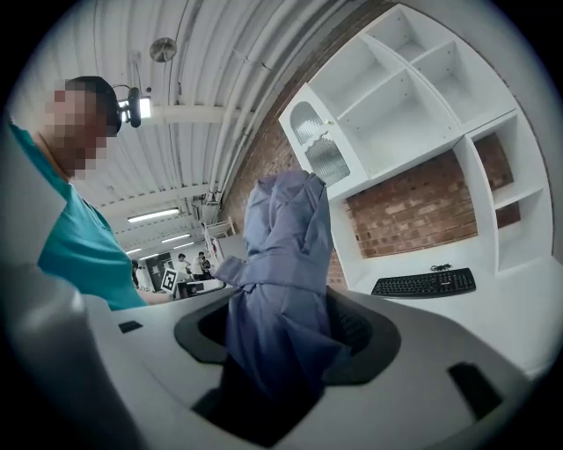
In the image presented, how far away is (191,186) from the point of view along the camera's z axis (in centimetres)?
261.4

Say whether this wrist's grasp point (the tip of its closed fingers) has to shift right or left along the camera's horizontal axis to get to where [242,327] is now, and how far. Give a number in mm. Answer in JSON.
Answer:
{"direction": "left", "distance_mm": 22}

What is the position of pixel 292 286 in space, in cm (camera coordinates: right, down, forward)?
(0.7, 4.5, 8.9)

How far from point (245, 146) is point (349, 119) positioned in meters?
1.663

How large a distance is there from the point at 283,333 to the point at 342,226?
0.789m

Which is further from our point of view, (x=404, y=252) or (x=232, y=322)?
(x=404, y=252)

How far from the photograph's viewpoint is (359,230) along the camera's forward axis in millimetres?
862

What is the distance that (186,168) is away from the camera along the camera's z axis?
80.39 inches

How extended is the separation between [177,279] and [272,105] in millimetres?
1762

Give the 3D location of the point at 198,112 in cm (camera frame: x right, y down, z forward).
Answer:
(-100.1, -130.8, 113.7)

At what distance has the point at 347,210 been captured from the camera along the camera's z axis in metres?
0.902

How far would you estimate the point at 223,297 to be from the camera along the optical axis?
8.5 cm

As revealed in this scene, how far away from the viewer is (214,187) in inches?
93.75

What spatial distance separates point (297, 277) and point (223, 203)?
3.796 metres

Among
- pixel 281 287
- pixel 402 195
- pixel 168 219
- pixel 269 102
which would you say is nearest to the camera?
pixel 281 287

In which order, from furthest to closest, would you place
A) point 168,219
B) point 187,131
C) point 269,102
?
point 168,219
point 187,131
point 269,102

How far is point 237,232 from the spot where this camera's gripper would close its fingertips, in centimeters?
313.6

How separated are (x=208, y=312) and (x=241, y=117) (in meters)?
1.729

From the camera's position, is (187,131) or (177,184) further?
(177,184)

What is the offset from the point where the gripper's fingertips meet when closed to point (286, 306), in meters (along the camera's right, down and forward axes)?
(0.009, 0.003, -0.025)

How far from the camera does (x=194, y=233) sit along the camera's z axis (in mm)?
4244

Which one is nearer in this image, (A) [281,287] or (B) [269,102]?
(A) [281,287]

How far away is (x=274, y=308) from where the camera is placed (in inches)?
3.20

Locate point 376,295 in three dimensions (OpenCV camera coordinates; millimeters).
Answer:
(423, 330, 491)

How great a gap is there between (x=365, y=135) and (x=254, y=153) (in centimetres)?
146.7

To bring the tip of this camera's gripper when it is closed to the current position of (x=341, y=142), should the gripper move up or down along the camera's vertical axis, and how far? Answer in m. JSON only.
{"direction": "up", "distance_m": 0.411}

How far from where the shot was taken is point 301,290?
0.295 ft
